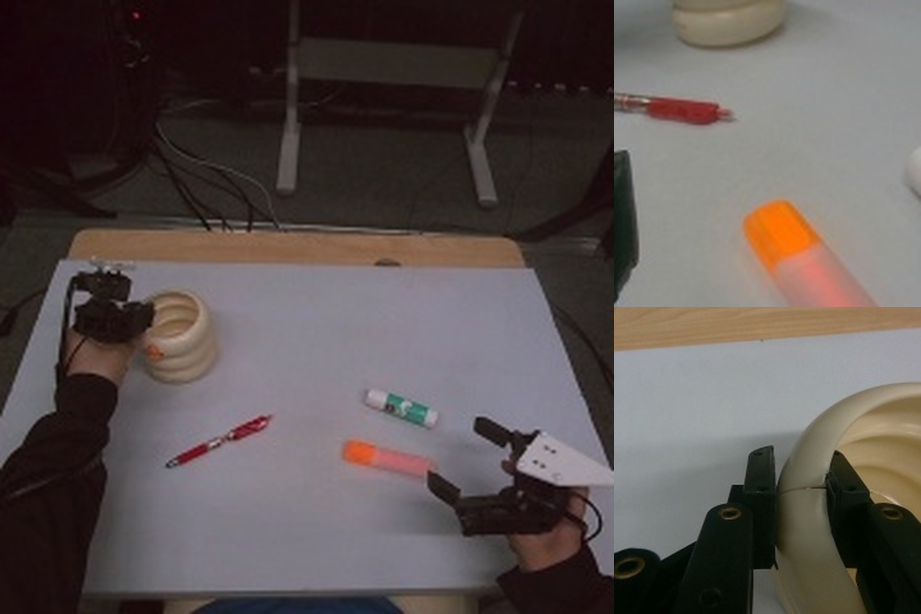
viewer distance to the spot at (824, 267) (cm) = 20
the spot at (788, 121) depth from viewpoint (cm) = 32
depth reading for the spot at (794, 305) (cm) = 20
the spot at (694, 192) minus the spot at (669, 269) depth (cm) = 4
extra depth of the spot at (694, 32) over the spot at (892, 105) (cm) = 10
distance the spot at (794, 305) to the spot at (824, 267) (cm) = 2
